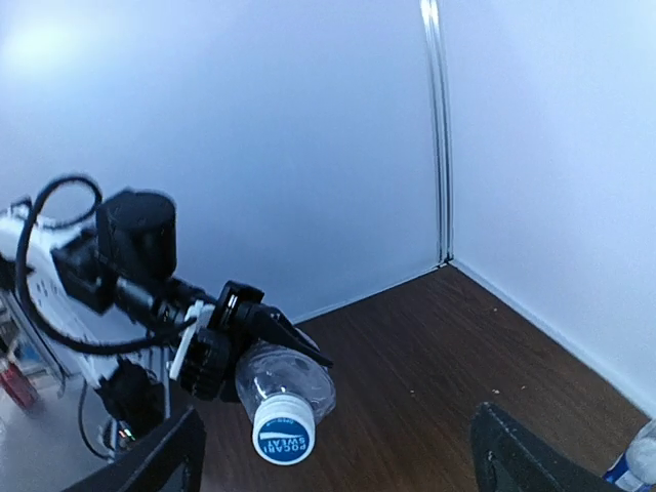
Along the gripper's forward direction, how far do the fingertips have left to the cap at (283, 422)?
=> 3.6 cm
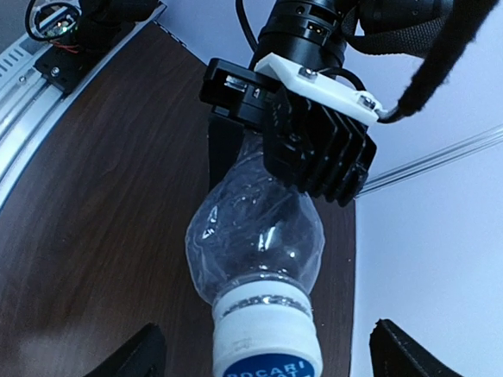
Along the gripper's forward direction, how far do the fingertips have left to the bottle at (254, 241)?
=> 1.9 cm
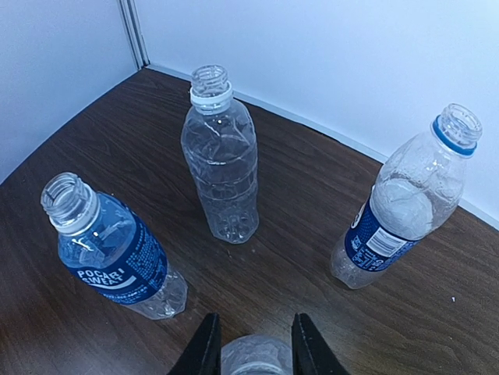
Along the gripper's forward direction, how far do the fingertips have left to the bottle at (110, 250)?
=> 4.6 cm
